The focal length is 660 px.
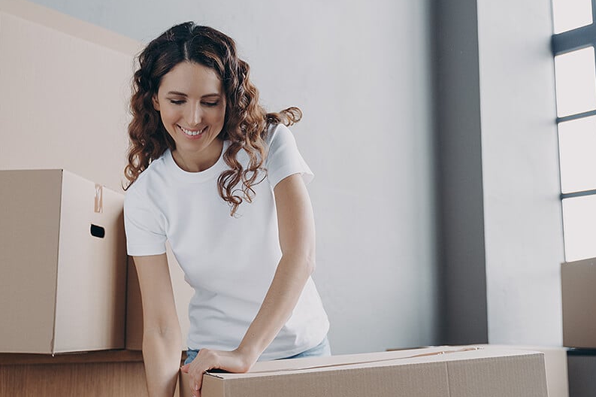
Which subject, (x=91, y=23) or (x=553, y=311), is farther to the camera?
(x=553, y=311)

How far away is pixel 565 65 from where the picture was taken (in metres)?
2.72

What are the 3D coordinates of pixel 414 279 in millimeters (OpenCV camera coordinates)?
(424, 294, 2386)

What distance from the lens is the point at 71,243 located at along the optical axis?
1094mm

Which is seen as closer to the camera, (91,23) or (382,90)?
(91,23)

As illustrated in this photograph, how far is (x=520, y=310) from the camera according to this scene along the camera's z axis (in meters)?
2.42

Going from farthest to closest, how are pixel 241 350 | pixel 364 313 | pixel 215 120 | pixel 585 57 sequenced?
pixel 585 57 → pixel 364 313 → pixel 215 120 → pixel 241 350

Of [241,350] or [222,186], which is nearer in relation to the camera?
[241,350]

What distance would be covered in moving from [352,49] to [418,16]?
1.50 ft

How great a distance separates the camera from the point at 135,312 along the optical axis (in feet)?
4.15

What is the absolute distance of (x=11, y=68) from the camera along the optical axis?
1158 millimetres

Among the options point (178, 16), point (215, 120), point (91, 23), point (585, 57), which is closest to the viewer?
point (215, 120)

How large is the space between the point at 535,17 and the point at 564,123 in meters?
0.45

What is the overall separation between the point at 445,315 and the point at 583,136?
915mm

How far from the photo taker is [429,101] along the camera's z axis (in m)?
2.60

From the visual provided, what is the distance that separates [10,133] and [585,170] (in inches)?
86.1

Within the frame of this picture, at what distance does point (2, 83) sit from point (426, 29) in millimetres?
1876

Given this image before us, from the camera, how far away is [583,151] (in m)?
2.62

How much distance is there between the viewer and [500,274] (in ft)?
7.84

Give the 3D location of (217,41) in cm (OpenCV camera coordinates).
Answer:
(-13, -26, 110)

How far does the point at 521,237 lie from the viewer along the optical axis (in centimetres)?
249

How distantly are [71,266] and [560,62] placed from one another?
2.31 metres

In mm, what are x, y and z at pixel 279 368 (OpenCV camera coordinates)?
(-22, 196, 753)
